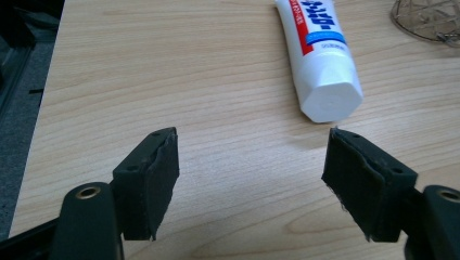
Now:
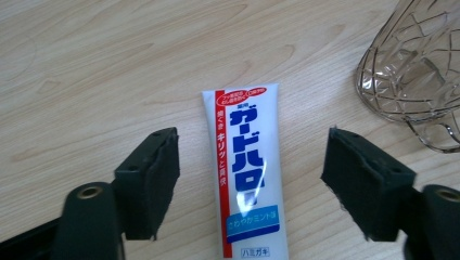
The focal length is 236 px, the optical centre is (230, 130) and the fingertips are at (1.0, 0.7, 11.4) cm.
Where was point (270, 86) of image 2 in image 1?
[328, 1]
